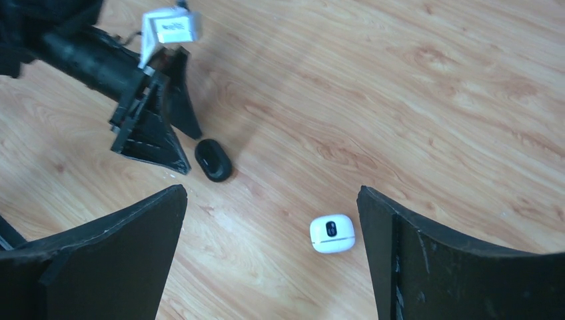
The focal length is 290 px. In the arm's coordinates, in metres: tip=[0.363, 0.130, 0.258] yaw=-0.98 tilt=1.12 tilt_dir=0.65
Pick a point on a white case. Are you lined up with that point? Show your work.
White case: pixel (332, 233)
Spot straight below the gripper: (301, 214)
Offset right in the picture ≈ 0.040 m
Offset up in the picture ≈ -0.025 m
Picture right, in the arm's axes = (cos(yaw), sin(yaw)) = (cos(-0.98), sin(-0.98)) = (0.557, -0.830)
Picture up, in the arm's axes = (-sin(yaw), cos(yaw)) = (0.830, 0.557)
Move = offset right × picture right + offset up × picture up = 0.040 × (0.557, -0.830) + (-0.025) × (0.830, 0.557) = (0.002, -0.047) m
New position = tip + move = (0.363, 0.130) + (0.002, -0.047) = (0.365, 0.083) m
Length of the move = √(0.002² + (-0.047)²) = 0.047 m
Lined up (within 0.02 m)? 0.047 ≥ 0.02, so no
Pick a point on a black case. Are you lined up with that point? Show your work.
Black case: pixel (214, 161)
Spot straight below the gripper: (301, 214)
Offset right in the picture ≈ -0.115 m
Offset up in the picture ≈ 0.073 m
Picture right, in the arm's axes = (cos(yaw), sin(yaw)) = (cos(-0.98), sin(-0.98)) = (0.557, -0.830)
Picture up, in the arm's axes = (-sin(yaw), cos(yaw)) = (0.830, 0.557)
Move = offset right × picture right + offset up × picture up = -0.115 × (0.557, -0.830) + 0.073 × (0.830, 0.557) = (-0.003, 0.136) m
New position = tip + move = (0.363, 0.130) + (-0.003, 0.136) = (0.360, 0.266) m
Length of the move = √((-0.003)² + 0.136²) = 0.136 m
Lined up (within 0.02 m)? 0.136 ≥ 0.02, so no
